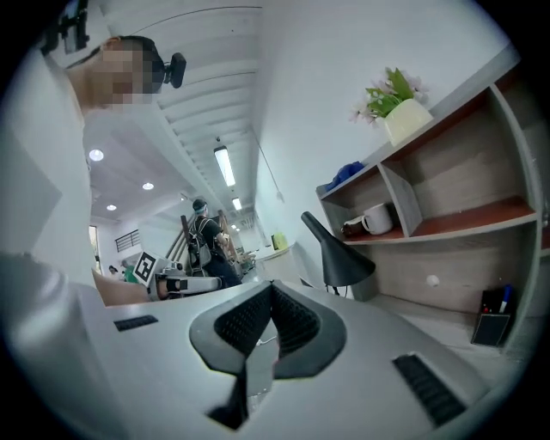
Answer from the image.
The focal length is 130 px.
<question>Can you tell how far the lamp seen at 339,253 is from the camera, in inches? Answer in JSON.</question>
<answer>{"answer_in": 12.4}</answer>
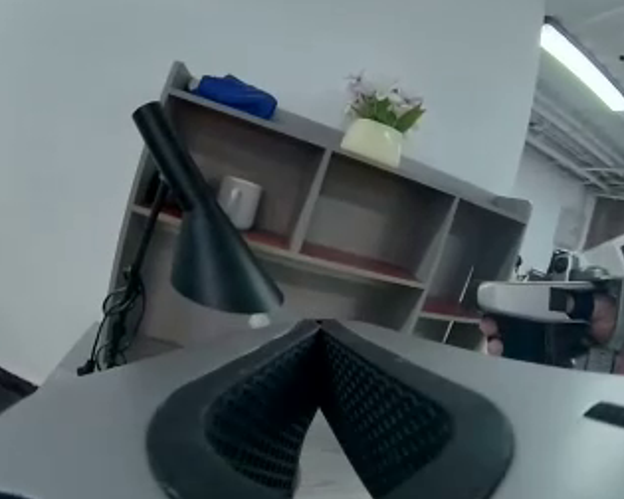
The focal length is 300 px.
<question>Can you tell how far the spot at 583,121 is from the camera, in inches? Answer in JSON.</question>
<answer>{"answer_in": 107.2}</answer>
